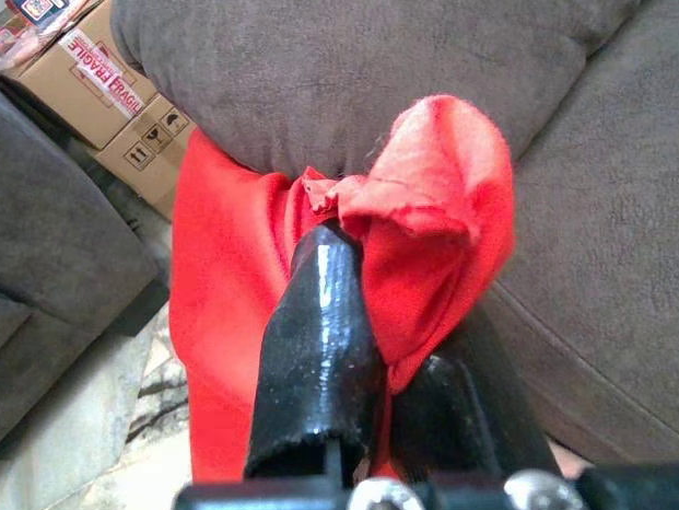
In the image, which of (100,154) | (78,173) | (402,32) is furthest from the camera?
(100,154)

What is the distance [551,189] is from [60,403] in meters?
1.019

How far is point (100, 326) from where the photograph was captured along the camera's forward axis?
2.711ft

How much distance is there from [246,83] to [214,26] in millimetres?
30

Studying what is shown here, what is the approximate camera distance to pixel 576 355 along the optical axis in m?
0.191

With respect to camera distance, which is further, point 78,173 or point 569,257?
point 78,173

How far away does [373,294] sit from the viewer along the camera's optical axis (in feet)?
0.194

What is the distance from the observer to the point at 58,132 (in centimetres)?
83.8

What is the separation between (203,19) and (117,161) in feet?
2.634

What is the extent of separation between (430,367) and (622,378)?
6.39 inches

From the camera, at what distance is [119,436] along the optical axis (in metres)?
0.804

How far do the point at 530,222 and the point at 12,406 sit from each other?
3.092 ft

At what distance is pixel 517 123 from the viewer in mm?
211

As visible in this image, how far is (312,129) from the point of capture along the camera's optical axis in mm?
187

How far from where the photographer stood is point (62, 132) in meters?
0.841

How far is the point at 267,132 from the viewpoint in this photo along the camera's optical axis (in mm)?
195

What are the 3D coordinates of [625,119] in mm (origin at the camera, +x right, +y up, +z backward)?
(129, 61, -200)

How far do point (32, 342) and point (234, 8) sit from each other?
2.617 feet

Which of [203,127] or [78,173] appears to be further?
[78,173]

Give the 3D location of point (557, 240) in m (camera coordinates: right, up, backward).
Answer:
(0.097, 0.007, -0.198)

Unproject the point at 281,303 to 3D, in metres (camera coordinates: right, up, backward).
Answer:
(-0.009, -0.007, -0.066)

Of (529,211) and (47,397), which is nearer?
(529,211)

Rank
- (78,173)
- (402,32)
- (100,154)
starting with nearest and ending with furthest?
(402,32) → (78,173) → (100,154)
